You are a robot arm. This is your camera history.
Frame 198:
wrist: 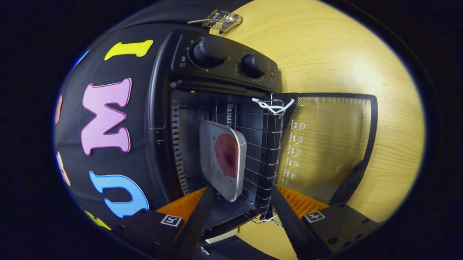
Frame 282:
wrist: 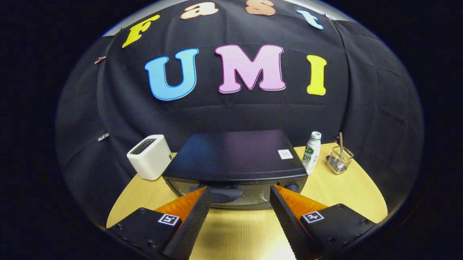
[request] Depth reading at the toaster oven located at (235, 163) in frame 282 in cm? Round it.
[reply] about 26 centimeters
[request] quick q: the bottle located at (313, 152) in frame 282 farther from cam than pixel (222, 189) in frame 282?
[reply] yep
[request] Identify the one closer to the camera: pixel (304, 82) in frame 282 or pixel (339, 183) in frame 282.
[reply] pixel (339, 183) in frame 282
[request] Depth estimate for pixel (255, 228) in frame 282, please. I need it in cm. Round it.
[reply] about 23 centimeters
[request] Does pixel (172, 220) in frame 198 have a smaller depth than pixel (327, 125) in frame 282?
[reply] yep
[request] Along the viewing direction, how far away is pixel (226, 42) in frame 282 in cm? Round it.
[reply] about 55 centimeters
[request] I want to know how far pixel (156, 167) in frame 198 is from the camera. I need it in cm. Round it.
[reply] about 10 centimeters
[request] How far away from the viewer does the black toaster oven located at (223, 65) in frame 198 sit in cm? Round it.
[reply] about 12 centimeters
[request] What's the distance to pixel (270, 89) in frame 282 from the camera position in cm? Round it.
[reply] about 66 centimeters
